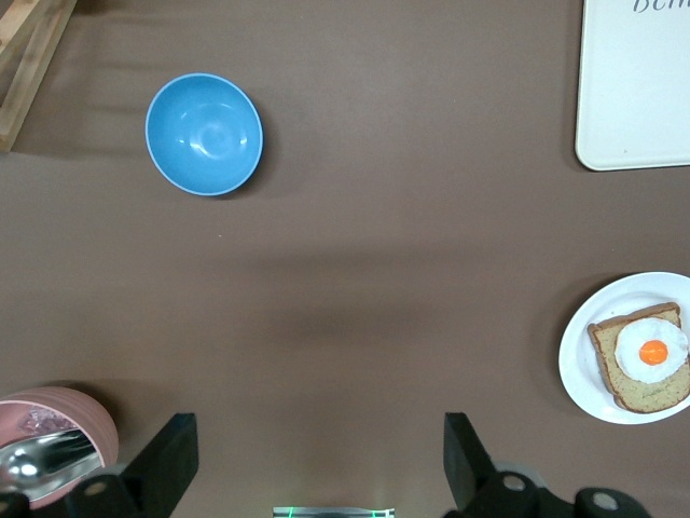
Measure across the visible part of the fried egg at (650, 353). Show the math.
True size ≈ 9.0 cm
Endpoints: (646, 382), (657, 318)
Apparent size = sqrt((657 - 646)^2 + (382 - 318)^2) = 65 px
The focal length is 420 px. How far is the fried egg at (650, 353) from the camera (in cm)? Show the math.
Distance from the camera = focal length * true size / apparent size = 420 * 9.0 / 65 = 58.2 cm
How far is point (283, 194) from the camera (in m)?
0.546
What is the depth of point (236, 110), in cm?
51.3
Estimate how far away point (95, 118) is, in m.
0.527
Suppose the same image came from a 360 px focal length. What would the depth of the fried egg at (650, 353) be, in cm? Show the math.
Distance from the camera = focal length * true size / apparent size = 360 * 9.0 / 65 = 49.8 cm
